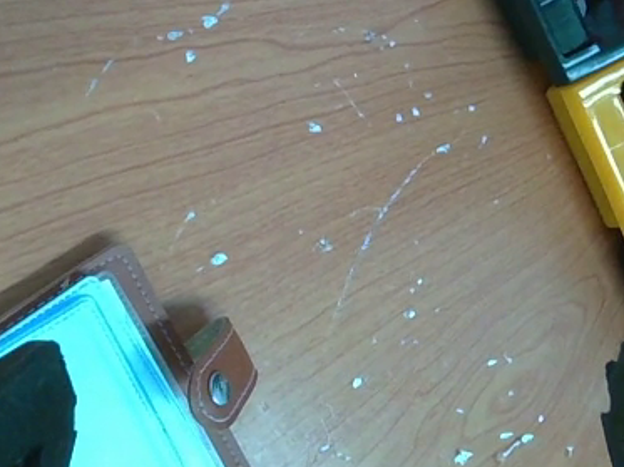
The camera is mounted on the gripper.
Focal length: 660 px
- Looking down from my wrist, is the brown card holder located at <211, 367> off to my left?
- yes
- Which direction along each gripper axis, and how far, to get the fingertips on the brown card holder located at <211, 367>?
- 36 mm left, 67 mm down, 73 mm forward
